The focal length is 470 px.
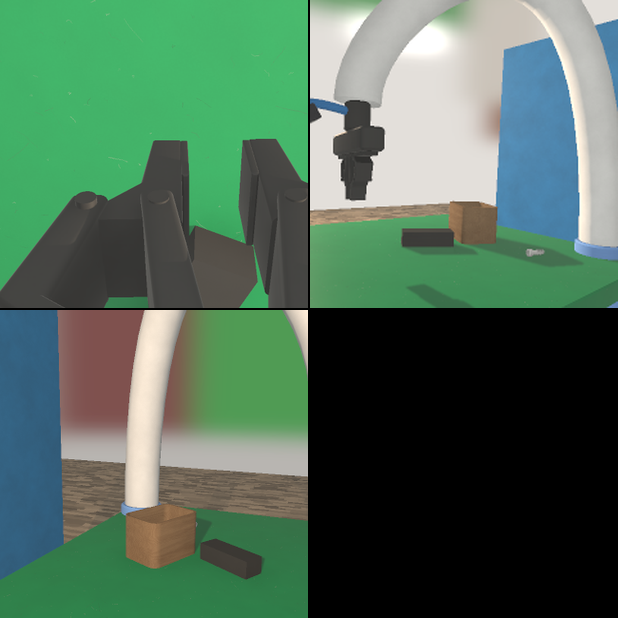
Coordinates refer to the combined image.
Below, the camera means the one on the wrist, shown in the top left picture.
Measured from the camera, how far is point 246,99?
0.205 meters

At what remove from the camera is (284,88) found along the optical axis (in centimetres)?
20.1

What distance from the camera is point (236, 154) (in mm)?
219

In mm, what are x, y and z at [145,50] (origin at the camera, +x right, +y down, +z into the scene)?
(-4, -43, 198)

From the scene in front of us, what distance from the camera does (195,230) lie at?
0.785 ft

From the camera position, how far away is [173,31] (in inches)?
7.61

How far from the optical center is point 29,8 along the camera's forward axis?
0.639 ft

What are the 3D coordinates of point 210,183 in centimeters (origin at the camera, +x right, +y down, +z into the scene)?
(2.8, 1.4, 22.9)

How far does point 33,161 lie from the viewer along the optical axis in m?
0.232

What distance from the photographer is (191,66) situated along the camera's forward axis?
20.0 cm
